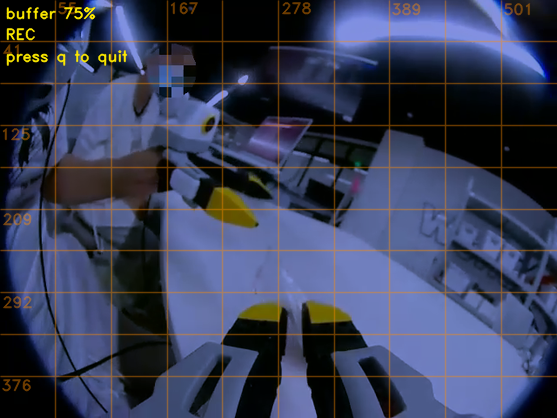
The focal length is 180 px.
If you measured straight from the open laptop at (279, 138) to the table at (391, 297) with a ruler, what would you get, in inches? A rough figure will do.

22 inches.

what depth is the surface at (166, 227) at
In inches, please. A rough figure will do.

7 inches.

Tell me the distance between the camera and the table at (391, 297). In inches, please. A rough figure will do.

12 inches.

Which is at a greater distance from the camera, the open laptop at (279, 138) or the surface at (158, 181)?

The open laptop at (279, 138).

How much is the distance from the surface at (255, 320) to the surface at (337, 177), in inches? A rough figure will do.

125 inches.

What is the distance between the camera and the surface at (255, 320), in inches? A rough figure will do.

3 inches.

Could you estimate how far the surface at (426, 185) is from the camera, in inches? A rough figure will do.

68 inches.

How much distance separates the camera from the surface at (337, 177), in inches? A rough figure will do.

121 inches.

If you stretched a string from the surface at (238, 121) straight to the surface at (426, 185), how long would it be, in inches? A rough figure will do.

162 inches.

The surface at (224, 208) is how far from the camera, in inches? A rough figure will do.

6 inches.

